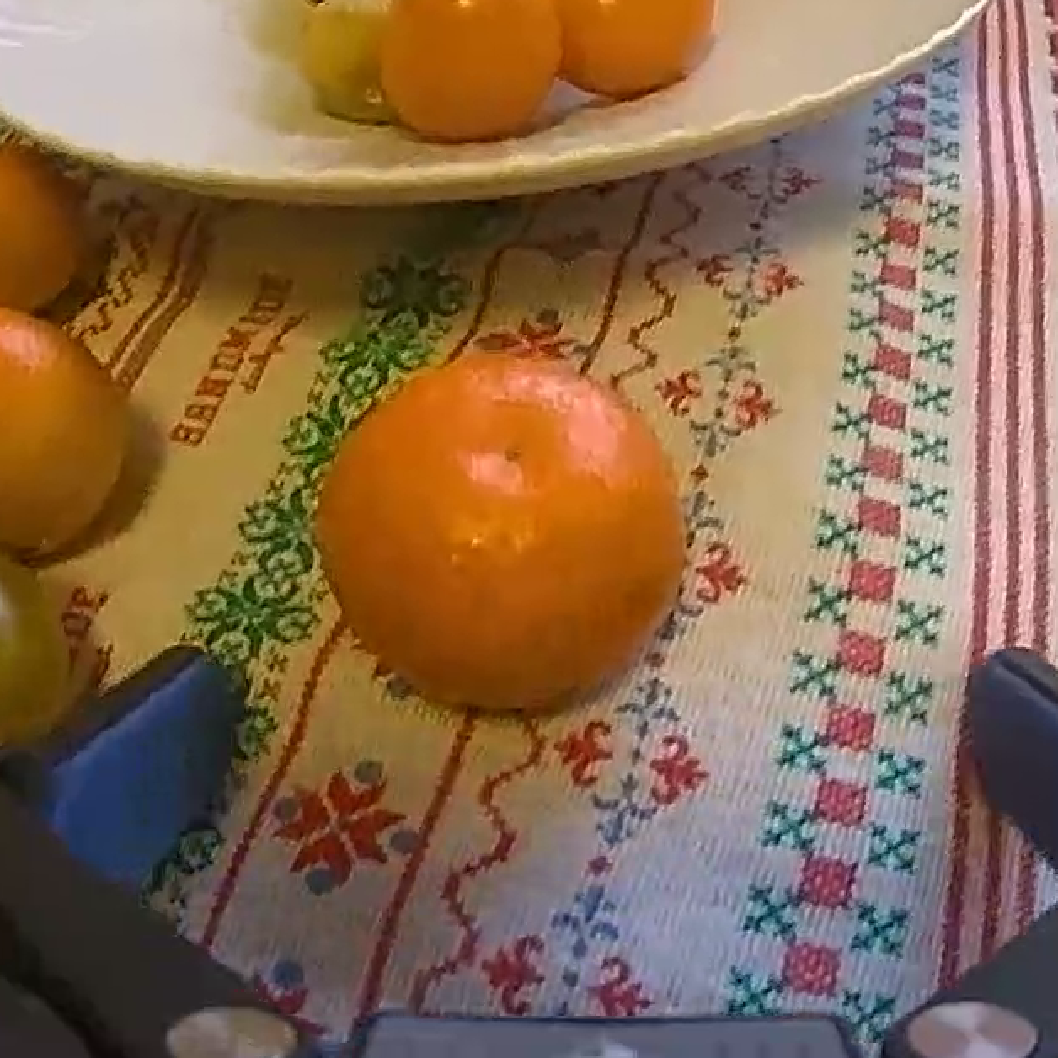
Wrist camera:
Pulling the white plate at column 135, row 16 to centre it in the picture: is the trailing edge its left or right side?
left

Does the part of the white plate at column 135, row 16 lie within pixel columns 0 to width / 2?
yes

